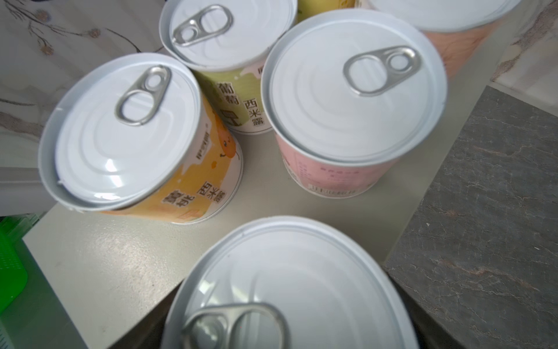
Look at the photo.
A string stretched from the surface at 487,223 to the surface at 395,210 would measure 48.1 cm.
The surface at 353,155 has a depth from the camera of 7.6 cm.
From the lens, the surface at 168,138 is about 8.6 cm away.
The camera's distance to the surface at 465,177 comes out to 45.8 cm.
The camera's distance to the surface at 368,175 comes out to 8.9 cm.
